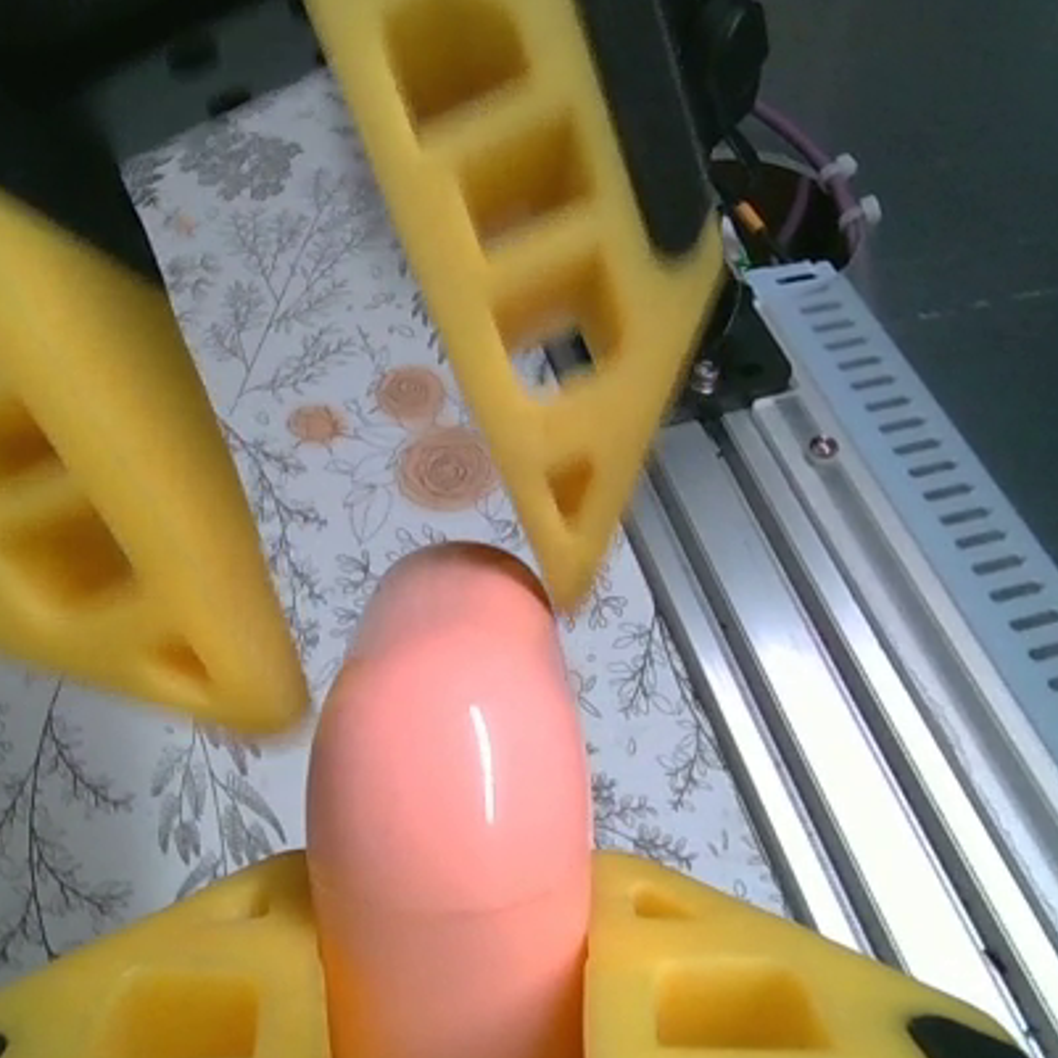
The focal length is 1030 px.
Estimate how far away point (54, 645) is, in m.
0.096
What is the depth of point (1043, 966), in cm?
26.9
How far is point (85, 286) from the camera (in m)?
0.103
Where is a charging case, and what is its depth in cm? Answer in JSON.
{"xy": [452, 850], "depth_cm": 6.6}
